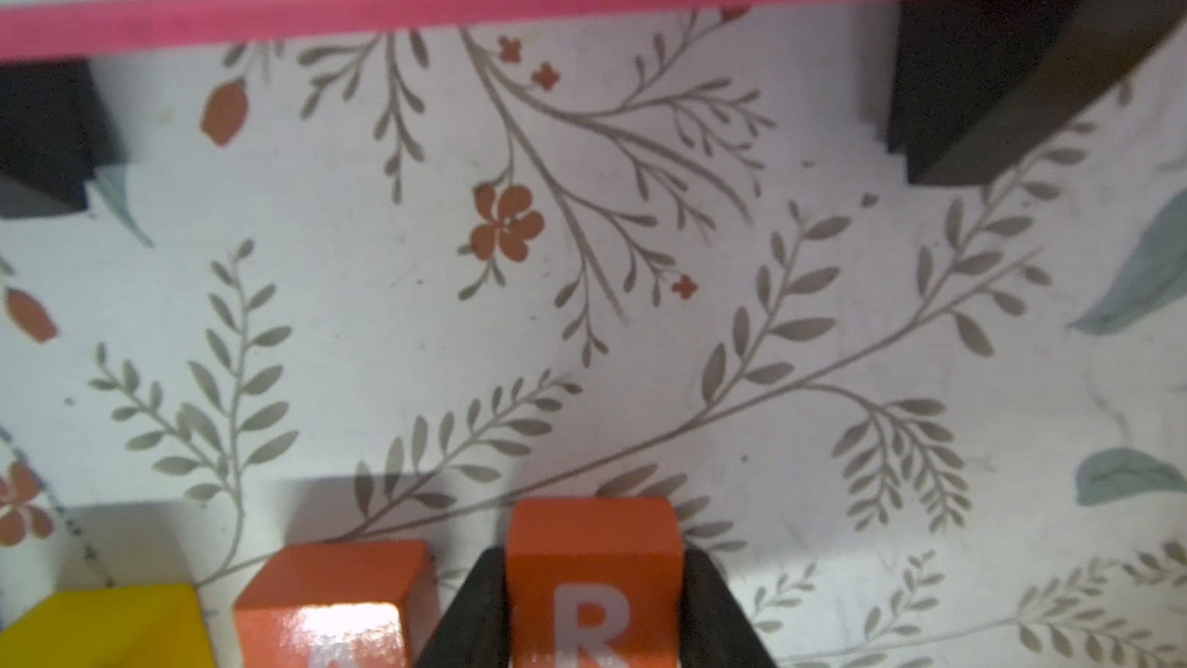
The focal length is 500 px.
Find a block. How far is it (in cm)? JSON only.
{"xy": [592, 552], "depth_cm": 8.2}
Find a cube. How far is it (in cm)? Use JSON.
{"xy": [337, 607], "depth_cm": 8.3}
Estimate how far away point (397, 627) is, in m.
0.084
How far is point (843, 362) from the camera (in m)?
0.091
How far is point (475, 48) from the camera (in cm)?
8.0
